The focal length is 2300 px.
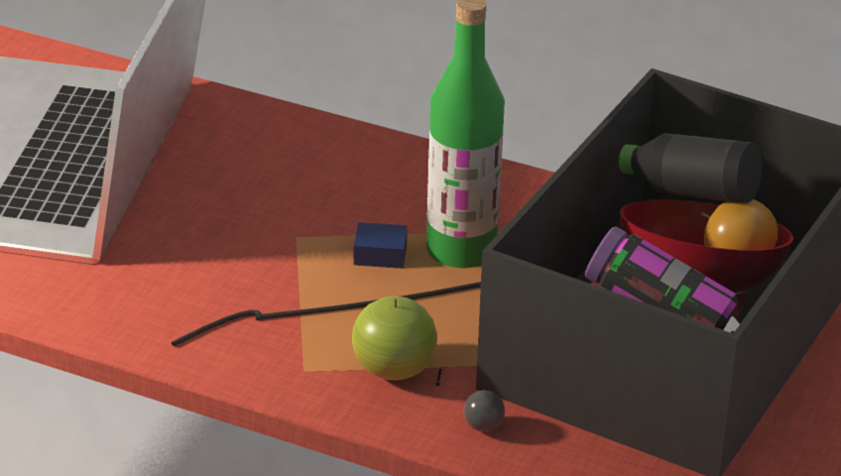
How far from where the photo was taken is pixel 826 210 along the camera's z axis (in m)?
2.235

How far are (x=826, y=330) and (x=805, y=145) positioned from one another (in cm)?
19.3

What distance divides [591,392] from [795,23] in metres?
2.156

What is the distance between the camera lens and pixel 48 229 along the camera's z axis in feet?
8.038

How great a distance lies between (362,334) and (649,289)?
294mm

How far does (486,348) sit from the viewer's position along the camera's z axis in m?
2.234

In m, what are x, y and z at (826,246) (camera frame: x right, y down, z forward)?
(0.399, 0.008, 2.263)

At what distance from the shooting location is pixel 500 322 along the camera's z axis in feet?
7.241

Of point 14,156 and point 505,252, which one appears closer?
point 505,252

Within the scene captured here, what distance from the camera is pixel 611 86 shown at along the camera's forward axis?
4.026 meters

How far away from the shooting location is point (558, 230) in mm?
2321

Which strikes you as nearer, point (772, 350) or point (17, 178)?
point (772, 350)

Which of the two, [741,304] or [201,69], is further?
[201,69]

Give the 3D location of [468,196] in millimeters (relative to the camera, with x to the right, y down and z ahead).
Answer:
(50, -42, 2376)

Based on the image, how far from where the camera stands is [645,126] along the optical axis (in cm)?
246.0

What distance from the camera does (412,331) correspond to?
223.4 cm

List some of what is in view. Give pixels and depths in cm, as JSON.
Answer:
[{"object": "jar", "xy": [659, 280], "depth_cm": 213.2}]

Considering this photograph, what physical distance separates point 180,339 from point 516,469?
0.378 meters
